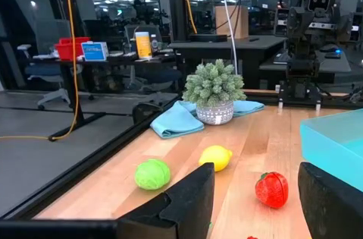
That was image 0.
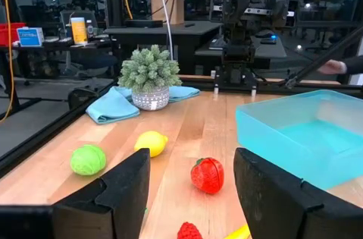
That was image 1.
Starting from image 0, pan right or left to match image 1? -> Right.
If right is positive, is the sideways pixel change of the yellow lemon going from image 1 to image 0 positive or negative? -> Positive.
